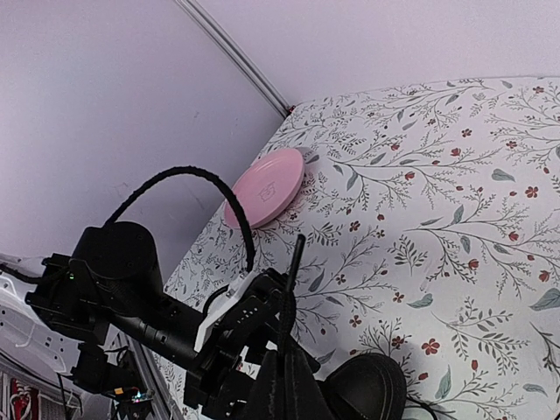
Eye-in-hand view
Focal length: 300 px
Query: Tell which is farther away: pixel (311, 318) or pixel (57, 50).
Result: Pixel (57, 50).
Query: Depth ordering question: pixel (90, 136) in front of pixel (206, 341) relative to the camera? Yes or no?
Result: No.
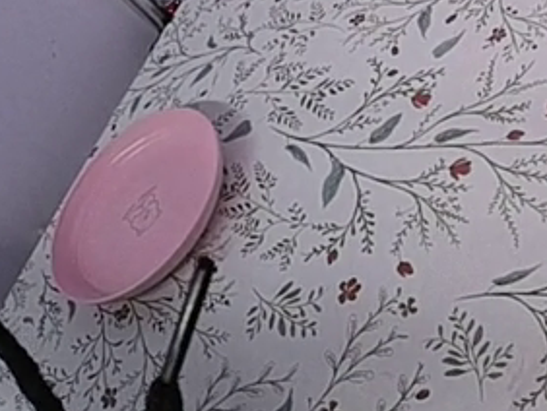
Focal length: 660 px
Query: Tell which is farther away: pixel (375, 194) or pixel (47, 313).
Result: Pixel (47, 313).
Query: Depth ordering question: pixel (482, 406) in front of pixel (315, 375) relative to the camera? Yes or no?
Result: Yes.
